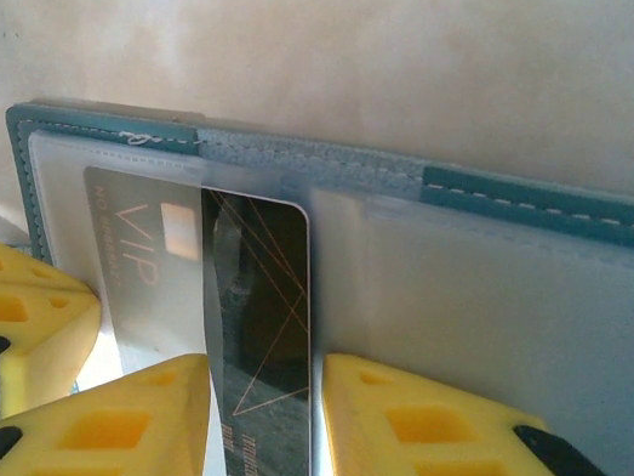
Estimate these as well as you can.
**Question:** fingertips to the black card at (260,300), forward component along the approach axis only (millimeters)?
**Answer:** approx. 6 mm

